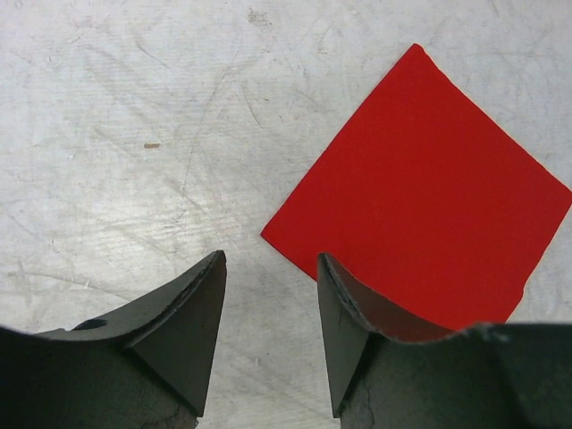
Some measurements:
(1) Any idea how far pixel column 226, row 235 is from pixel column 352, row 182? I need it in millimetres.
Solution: Close to 104 mm.
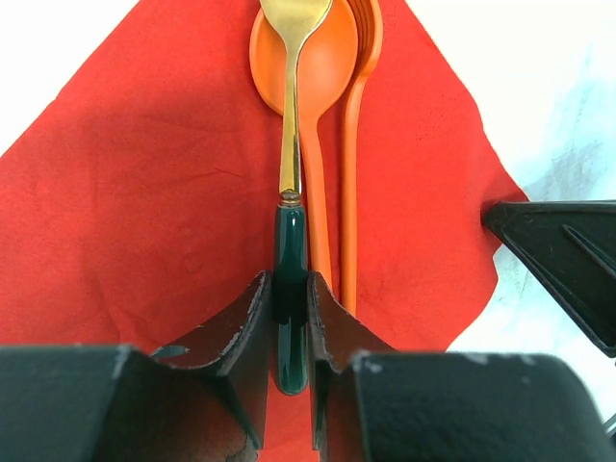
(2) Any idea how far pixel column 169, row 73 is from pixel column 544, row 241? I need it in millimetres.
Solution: Close to 175 mm.
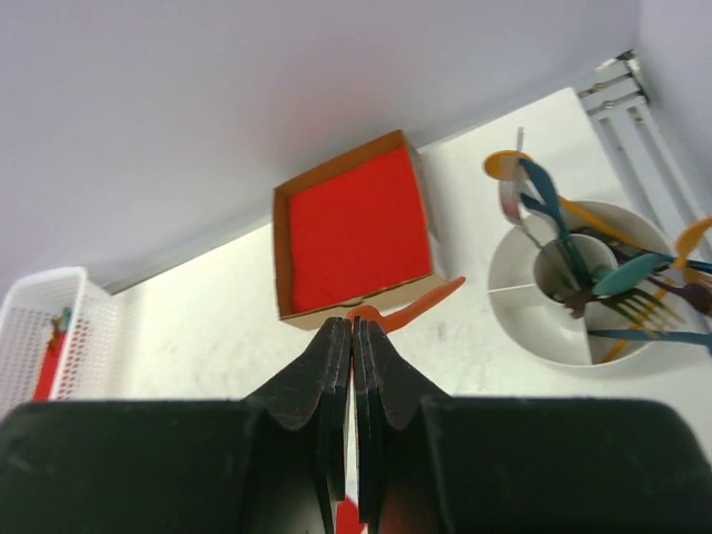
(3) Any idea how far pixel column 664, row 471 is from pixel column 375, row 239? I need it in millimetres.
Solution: Close to 537 mm.
